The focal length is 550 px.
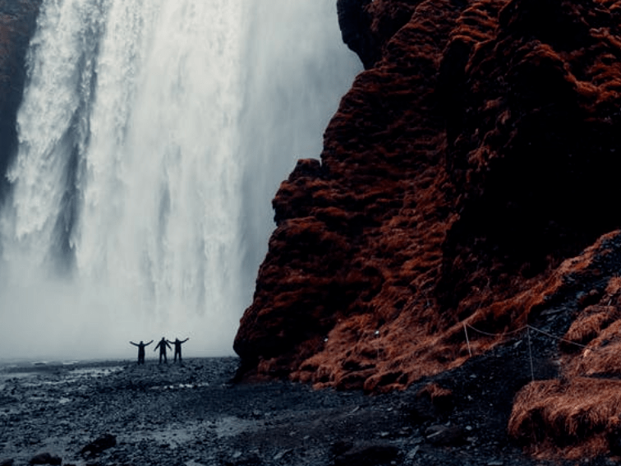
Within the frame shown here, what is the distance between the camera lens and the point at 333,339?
20.3m

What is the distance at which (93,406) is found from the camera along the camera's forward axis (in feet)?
62.5

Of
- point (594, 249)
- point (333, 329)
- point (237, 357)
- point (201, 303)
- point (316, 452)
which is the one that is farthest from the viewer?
point (201, 303)

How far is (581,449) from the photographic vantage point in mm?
7020

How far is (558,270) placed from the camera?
41.3ft

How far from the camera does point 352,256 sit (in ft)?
74.6

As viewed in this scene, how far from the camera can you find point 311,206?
80.1 ft

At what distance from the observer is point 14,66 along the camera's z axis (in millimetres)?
60945

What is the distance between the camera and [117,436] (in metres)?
13.7

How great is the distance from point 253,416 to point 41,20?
64142mm

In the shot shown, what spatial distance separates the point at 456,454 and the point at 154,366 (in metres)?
28.0

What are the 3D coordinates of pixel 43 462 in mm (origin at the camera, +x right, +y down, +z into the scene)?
(-5420, 4661, 11192)

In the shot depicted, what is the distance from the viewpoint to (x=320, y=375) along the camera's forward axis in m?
18.3

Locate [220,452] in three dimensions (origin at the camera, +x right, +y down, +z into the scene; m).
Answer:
(-1.79, 4.36, 10.94)

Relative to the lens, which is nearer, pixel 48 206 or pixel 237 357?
pixel 237 357

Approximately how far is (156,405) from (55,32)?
59369 millimetres

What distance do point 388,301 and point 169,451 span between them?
1031 cm

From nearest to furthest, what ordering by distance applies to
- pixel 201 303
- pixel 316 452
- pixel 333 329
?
pixel 316 452 < pixel 333 329 < pixel 201 303

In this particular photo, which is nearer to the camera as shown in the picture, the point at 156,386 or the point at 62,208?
the point at 156,386

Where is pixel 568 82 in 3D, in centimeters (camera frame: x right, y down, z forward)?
(672, -391, 1428)

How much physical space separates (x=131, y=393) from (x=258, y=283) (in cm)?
663

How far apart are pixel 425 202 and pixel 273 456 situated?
14.2 m

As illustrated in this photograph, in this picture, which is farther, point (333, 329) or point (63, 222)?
point (63, 222)
